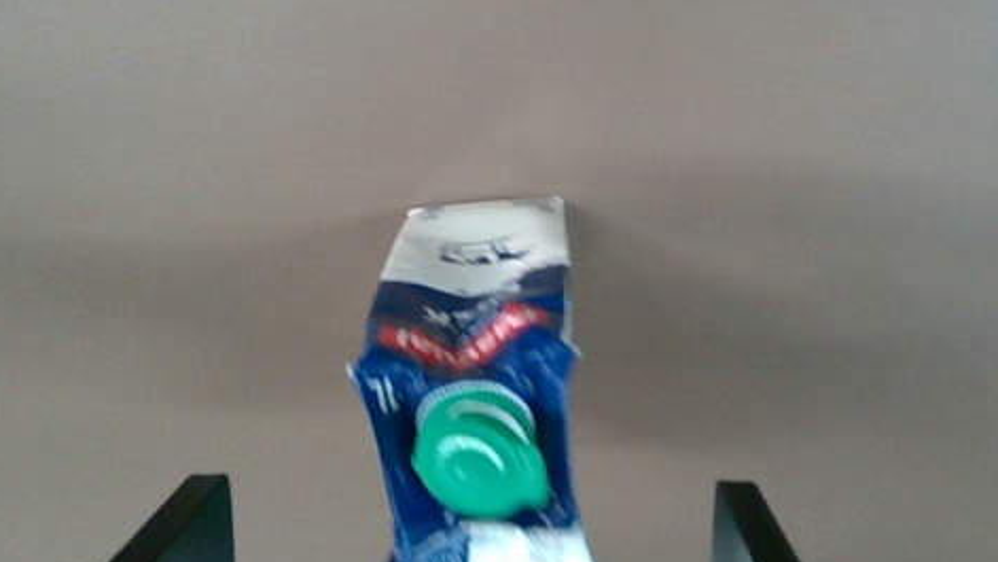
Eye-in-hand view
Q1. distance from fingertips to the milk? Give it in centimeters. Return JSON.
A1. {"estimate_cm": 5.4}

